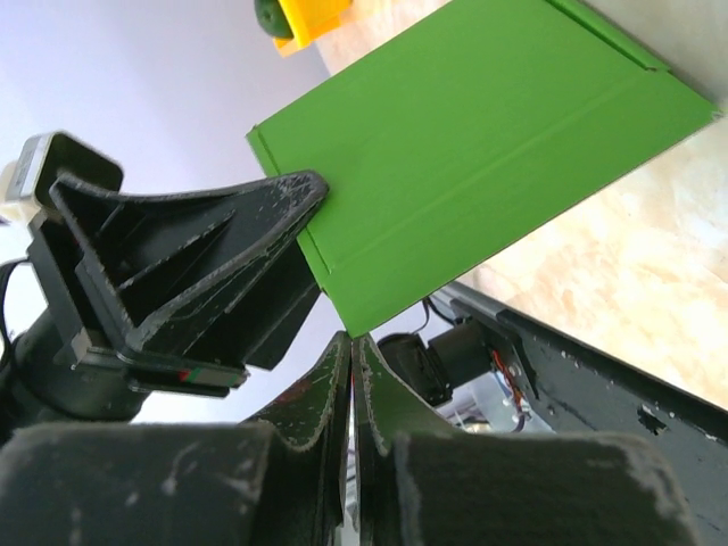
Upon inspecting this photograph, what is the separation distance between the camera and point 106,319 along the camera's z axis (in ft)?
0.48

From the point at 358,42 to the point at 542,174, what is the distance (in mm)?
387

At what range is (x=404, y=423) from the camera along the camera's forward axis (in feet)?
0.24

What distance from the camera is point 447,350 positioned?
491mm

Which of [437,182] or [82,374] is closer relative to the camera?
[437,182]

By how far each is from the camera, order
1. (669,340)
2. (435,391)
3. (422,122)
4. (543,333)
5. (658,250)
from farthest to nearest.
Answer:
(435,391)
(543,333)
(669,340)
(658,250)
(422,122)

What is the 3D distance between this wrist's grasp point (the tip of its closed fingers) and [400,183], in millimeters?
54

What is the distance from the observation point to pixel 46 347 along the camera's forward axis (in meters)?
0.17

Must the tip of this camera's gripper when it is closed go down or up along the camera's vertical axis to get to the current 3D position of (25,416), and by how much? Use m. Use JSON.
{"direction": "down", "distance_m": 0.034}

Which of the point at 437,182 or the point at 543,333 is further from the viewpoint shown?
the point at 543,333

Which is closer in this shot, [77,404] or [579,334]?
[77,404]

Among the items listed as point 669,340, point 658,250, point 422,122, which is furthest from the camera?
point 669,340

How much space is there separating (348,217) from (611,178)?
8.1cm

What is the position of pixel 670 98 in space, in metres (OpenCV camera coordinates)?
(0.091, -0.053, 0.130)

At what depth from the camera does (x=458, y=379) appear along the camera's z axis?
0.49 metres

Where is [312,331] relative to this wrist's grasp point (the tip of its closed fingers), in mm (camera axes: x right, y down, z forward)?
(-89, 78, 652)

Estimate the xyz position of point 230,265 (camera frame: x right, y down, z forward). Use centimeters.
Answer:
(-4.4, -0.4, 14.7)

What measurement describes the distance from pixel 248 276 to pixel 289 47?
1.479ft

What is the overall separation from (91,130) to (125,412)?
0.69 meters

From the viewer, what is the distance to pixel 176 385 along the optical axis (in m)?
0.17

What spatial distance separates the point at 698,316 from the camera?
0.18 m

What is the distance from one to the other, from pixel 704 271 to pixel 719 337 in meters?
0.03

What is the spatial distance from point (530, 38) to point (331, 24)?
1.102ft

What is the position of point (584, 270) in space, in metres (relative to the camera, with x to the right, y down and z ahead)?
(0.123, -0.004, 0.247)

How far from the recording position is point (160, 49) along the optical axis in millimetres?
702

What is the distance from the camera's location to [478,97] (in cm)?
15.2

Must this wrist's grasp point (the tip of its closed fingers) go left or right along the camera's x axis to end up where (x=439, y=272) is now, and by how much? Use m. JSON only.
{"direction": "right", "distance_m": 0.026}
